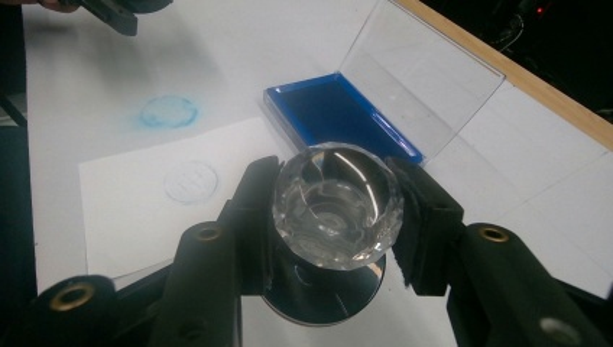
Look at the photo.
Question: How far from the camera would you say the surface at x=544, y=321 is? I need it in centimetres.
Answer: 4.8 centimetres

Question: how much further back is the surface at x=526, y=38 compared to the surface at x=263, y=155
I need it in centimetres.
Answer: 144.5 centimetres

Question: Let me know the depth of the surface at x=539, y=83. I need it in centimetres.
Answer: 44.2 centimetres

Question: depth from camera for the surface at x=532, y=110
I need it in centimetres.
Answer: 35.9 centimetres

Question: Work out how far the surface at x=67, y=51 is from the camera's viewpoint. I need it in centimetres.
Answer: 31.8 centimetres

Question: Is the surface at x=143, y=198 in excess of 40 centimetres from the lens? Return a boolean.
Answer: false

